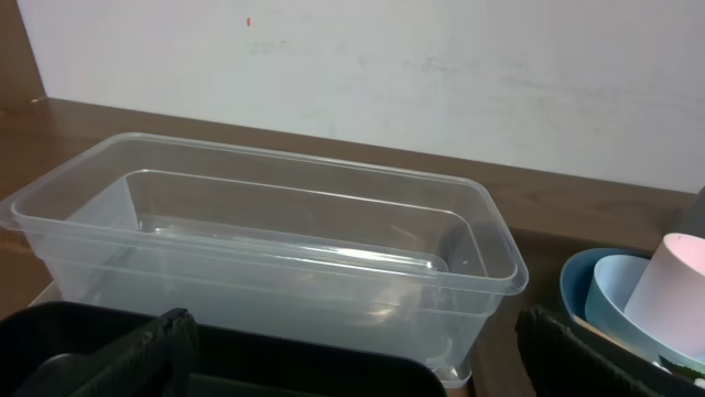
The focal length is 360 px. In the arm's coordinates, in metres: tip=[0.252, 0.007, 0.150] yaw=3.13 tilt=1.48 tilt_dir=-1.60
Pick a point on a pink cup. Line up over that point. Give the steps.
Pink cup: pixel (664, 309)
Going straight down, the gripper lands: below the image
Error right in the image ≈ 0.264 m
Error up in the image ≈ 0.131 m
Image right, in the arm's axes = (cos(yaw), sin(yaw)) = (cos(3.13), sin(3.13)) = (-1.000, 0.012)
Image up, in the arm's axes = (-sin(yaw), cos(yaw)) = (-0.012, -1.000)
Move = error right * image right + error up * image up = 0.264 * (-1.000, 0.012) + 0.131 * (-0.012, -1.000) = (-0.266, -0.128) m
Target = tip + move = (0.252, 0.007) + (-0.266, -0.128) = (-0.014, -0.121) m
Length of the move = sqrt((-0.266)^2 + (-0.128)^2) = 0.295 m
Already lined up (within 0.02 m)? 0.295 >= 0.02, so no
